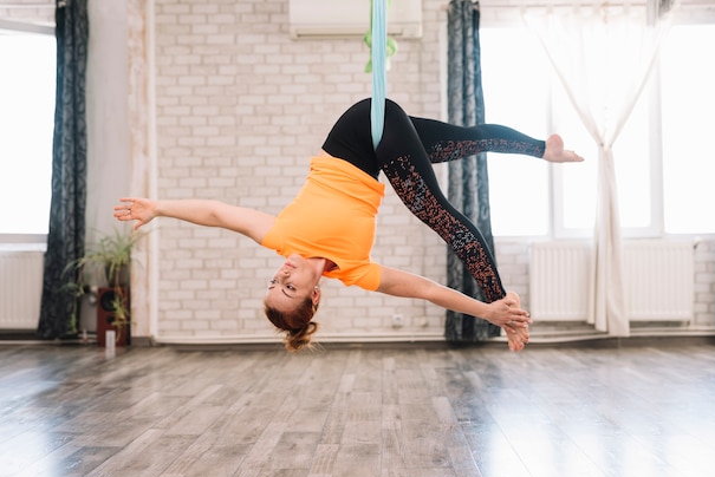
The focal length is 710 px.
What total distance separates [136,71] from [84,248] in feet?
5.32

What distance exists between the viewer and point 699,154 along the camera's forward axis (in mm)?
6236

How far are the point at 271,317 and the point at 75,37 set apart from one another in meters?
4.48

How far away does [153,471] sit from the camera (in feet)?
8.67

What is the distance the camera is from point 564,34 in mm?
6001

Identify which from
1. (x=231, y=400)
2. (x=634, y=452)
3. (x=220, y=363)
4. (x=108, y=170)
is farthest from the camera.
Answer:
(x=108, y=170)

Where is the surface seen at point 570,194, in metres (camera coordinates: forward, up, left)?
(6.20, 0.39, -1.87)

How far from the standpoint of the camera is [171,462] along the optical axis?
109 inches

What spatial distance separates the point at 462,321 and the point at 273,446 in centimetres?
321

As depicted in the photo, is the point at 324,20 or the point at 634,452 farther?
the point at 324,20

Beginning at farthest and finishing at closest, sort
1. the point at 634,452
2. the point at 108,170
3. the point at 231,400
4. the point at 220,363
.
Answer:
the point at 108,170
the point at 220,363
the point at 231,400
the point at 634,452

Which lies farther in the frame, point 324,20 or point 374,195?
point 324,20

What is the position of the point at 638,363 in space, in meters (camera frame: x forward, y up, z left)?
(5.10, -0.90, -2.03)

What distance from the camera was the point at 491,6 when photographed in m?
6.14

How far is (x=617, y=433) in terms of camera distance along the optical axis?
3087 millimetres

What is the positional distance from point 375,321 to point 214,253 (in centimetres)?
151

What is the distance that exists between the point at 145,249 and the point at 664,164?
4.61 meters

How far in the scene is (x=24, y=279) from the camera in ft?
20.5

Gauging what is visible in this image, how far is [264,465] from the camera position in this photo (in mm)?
2694

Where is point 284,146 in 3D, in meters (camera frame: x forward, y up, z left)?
(6.12, 0.79, 0.63)

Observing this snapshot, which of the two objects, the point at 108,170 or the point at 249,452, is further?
the point at 108,170

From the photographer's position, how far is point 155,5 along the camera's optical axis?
6176 mm

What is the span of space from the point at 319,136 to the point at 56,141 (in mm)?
2314
